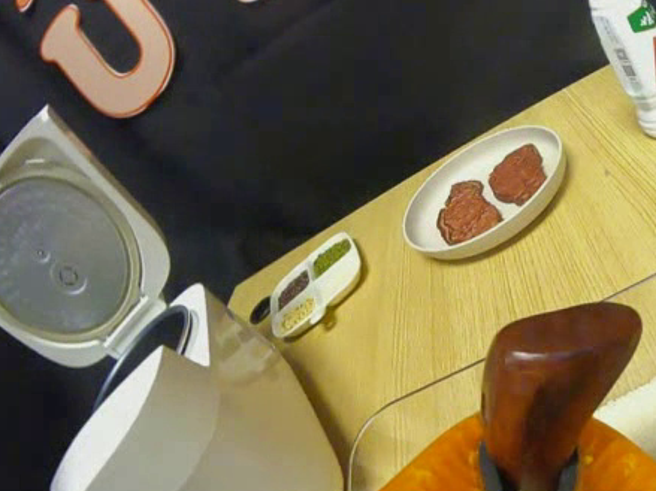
sensor-to-point (655, 311) distance (centimeters):
24.1
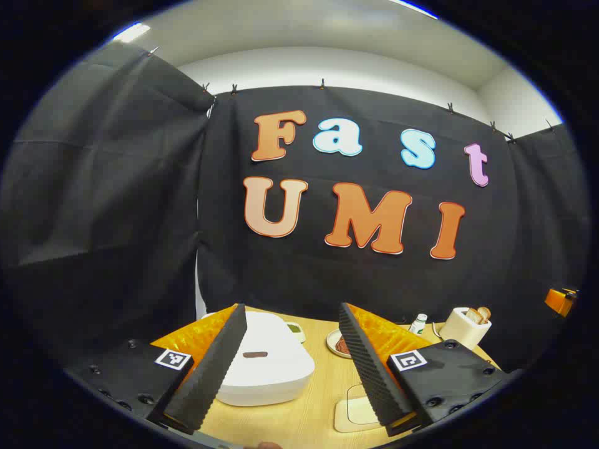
sensor-to-point (383, 213) distance (centimeters):
81.9
